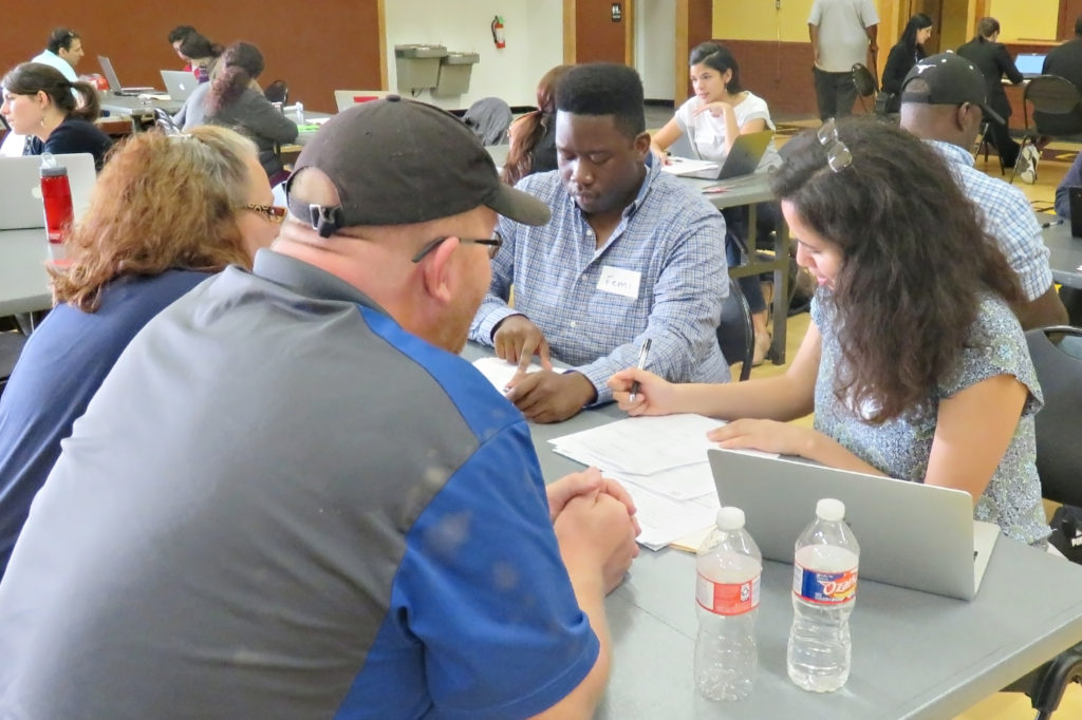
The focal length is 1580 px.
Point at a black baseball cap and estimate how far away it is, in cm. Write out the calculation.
Position in the image: (403, 169)
Edges: (299, 160), (547, 208)
Apparent size = √((547 - 299)² + (208 - 160)²) = 253 px
Actual size ≈ 24.7 cm
Depth = focal length · actual size / apparent size = 1580 · 24.7 / 253 = 154.3 cm
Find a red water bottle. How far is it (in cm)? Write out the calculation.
Position in the image: (56, 207)
Edges: (54, 164), (58, 259)
Apparent size = √((58 - 54)² + (259 - 164)²) = 95 px
Actual size ≈ 22.2 cm
Depth = focal length · actual size / apparent size = 1580 · 22.2 / 95 = 369.2 cm
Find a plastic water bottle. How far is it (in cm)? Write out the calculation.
Position in the image: (823, 600)
Edges: (815, 690), (829, 498)
Apparent size = √((829 - 815)² + (690 - 498)²) = 193 px
Actual size ≈ 20.0 cm
Depth = focal length · actual size / apparent size = 1580 · 20.0 / 193 = 163.7 cm
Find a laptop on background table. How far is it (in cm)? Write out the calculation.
Position in the image: (872, 512)
Edges: (714, 476), (989, 555)
Apparent size = √((989 - 714)² + (555 - 476)²) = 286 px
Actual size ≈ 31.5 cm
Depth = focal length · actual size / apparent size = 1580 · 31.5 / 286 = 174.0 cm
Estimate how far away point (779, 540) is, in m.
1.821
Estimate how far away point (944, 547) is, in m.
1.711
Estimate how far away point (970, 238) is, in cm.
202.5
